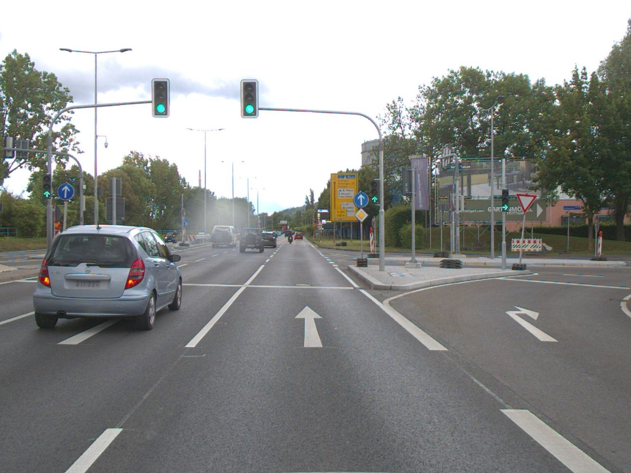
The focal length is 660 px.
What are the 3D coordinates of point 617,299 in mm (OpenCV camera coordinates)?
(7682, 1533, 16779)

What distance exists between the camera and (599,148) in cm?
4570

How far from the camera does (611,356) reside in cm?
859

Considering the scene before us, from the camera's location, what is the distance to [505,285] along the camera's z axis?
67.0ft

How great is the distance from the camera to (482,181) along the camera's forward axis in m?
50.7

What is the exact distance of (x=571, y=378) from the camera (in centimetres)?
716

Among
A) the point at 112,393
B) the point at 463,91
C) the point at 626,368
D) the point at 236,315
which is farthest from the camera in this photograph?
the point at 463,91

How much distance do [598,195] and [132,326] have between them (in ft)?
146

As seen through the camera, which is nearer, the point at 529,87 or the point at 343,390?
the point at 343,390

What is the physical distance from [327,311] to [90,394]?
7.07 m

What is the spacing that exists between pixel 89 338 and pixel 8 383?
2796mm

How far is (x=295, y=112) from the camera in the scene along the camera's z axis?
24308 mm

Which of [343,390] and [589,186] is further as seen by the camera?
[589,186]

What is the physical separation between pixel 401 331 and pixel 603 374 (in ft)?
11.5

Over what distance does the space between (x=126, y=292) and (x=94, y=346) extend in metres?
0.83

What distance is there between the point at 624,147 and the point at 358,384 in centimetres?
4471

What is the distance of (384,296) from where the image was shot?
1615 cm

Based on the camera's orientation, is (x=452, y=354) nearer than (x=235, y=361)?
No

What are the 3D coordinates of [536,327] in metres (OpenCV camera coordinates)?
(3.74, 1.48, 11.18)

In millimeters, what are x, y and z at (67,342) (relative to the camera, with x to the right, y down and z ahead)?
(-3417, 1396, 9033)

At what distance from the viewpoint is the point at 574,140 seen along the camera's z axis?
46.9m

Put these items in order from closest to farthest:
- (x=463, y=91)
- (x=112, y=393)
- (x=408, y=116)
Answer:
(x=112, y=393)
(x=463, y=91)
(x=408, y=116)

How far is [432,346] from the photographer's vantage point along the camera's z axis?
29.9 feet
